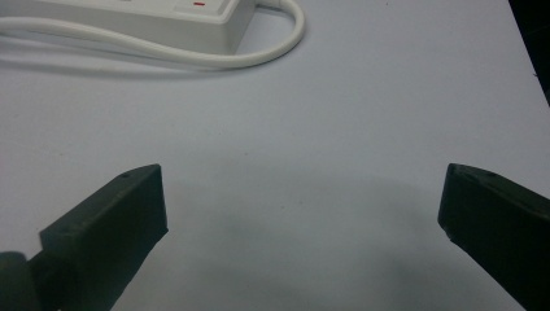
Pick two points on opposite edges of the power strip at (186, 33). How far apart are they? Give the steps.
Physical span ≈ 14.3 cm
Edges: (55, 33), (302, 33)
Span in pixels = 302 − 55 = 247 px
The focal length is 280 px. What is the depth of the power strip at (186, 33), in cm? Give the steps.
Depth = focal length × physical span ÷ span in pixels = 280 × 14.3 ÷ 247 = 16.2 cm
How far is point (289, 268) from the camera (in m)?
0.11
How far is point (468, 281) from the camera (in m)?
0.11
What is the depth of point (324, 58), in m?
0.17
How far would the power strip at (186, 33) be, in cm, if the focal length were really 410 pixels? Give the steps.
Depth = focal length × physical span ÷ span in pixels = 410 × 14.3 ÷ 247 = 23.7 cm
